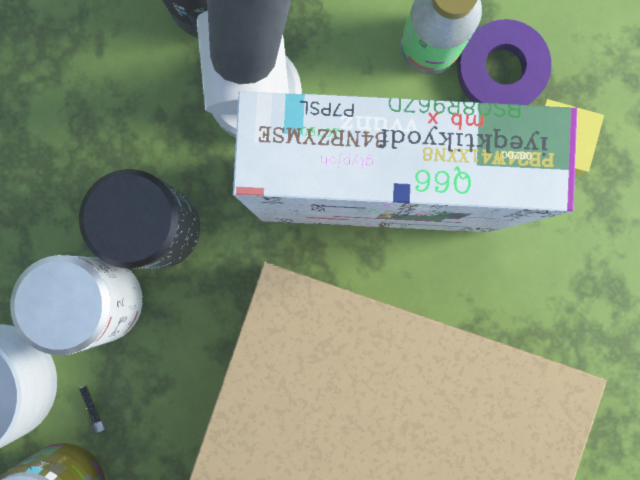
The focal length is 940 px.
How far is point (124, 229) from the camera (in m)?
0.620
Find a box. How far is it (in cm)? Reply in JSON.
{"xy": [403, 161], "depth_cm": 49.1}
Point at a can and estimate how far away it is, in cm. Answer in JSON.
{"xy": [74, 303], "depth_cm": 61.8}
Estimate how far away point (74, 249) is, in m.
0.741
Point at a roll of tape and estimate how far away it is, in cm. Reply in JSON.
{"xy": [515, 43], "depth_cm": 72.8}
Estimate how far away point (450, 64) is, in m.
0.728
